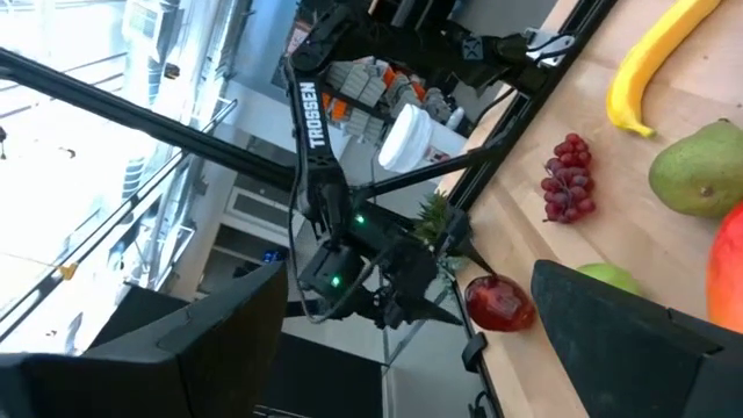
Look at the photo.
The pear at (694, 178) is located 329 mm from the end effector's fingertips.
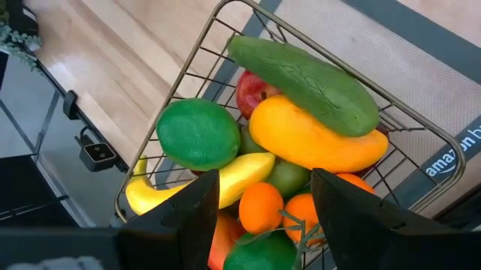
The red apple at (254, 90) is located 161 mm from the end effector's fingertips.
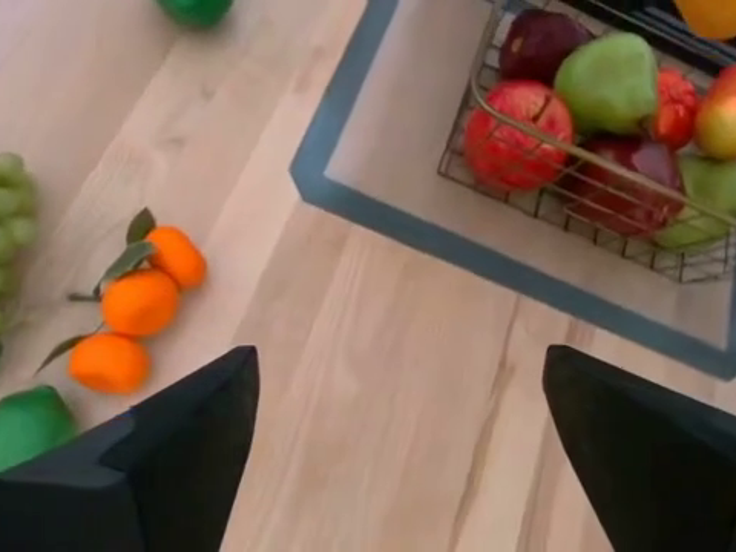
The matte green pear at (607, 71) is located 341 mm from the end effector's fingertips.
